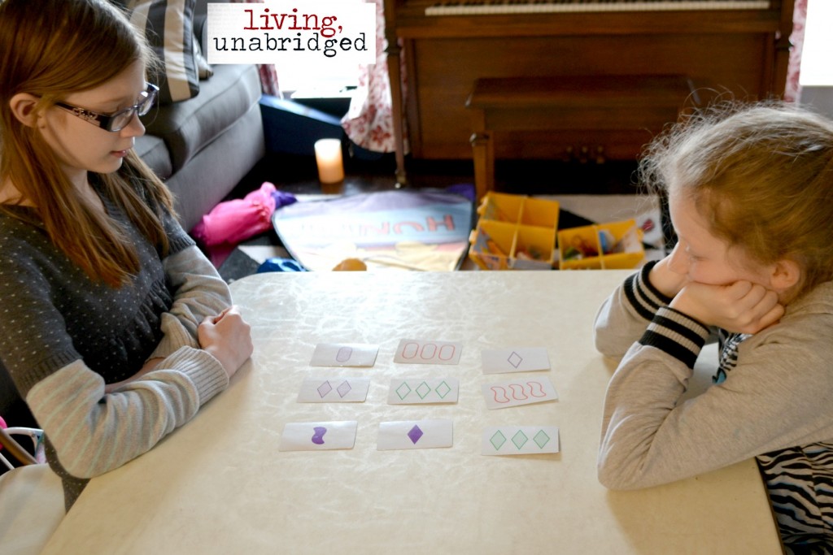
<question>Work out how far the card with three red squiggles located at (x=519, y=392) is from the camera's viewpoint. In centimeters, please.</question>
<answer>154.8</answer>
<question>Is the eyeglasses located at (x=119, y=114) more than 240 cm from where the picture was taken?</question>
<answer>no</answer>
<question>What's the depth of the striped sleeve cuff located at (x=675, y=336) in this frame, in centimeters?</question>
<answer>144.8</answer>
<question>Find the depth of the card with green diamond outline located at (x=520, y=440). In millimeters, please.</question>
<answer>1460</answer>
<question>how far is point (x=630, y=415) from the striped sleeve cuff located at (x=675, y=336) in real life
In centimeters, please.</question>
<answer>11.9</answer>
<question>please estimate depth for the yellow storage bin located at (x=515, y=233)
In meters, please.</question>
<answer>2.818</answer>
